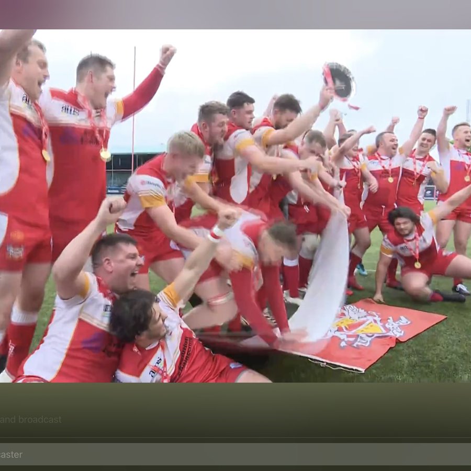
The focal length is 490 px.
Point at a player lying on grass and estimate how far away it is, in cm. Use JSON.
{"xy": [85, 304], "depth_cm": 237.2}
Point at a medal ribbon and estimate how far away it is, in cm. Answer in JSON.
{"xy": [164, 365], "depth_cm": 252.2}
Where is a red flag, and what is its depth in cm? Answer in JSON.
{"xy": [347, 335], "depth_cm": 323.5}
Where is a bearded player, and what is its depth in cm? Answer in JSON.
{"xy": [7, 192], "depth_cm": 230.3}
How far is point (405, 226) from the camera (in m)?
3.416
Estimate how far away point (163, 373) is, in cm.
251.2
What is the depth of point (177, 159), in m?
2.498
